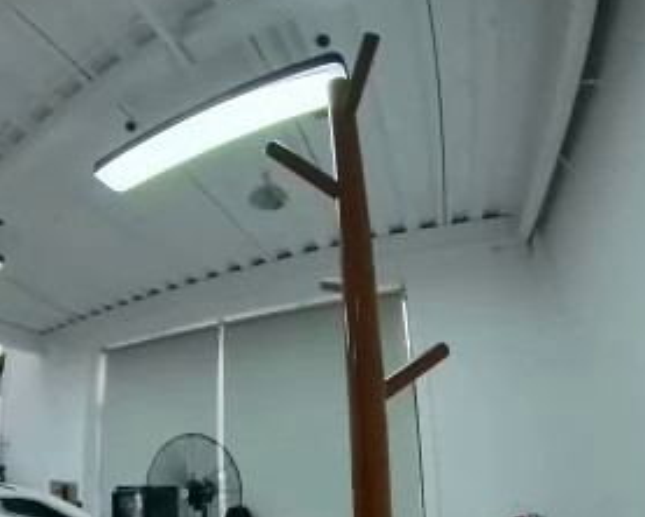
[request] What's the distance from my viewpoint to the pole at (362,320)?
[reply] Approx. 304 millimetres.
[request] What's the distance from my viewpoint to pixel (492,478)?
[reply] Approx. 1797 millimetres.
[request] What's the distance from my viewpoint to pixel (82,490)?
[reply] Approx. 2677 millimetres.
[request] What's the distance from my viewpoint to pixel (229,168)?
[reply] Approx. 2147 millimetres.
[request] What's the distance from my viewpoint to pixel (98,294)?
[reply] Approx. 3245 millimetres.
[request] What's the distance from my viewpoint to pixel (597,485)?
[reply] Approx. 1350 millimetres.
